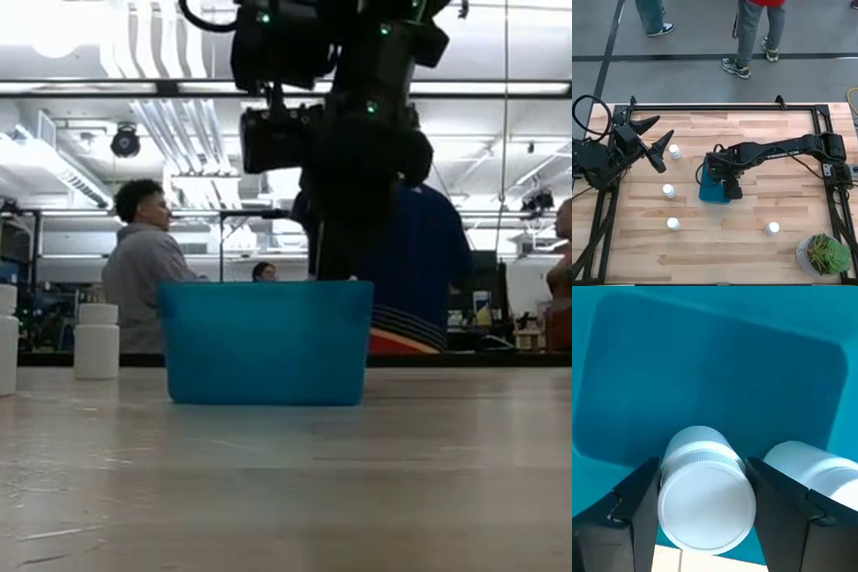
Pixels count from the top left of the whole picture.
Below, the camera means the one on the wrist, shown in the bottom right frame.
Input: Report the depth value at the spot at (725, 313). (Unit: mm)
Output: About 156 mm
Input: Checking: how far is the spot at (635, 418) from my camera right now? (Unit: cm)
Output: About 15.6 cm
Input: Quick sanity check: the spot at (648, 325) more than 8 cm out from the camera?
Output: Yes
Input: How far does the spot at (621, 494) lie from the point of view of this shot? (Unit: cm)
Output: About 6.9 cm
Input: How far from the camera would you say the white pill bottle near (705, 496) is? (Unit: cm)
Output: About 8.9 cm
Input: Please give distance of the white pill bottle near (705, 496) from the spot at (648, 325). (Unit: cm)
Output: About 11.0 cm
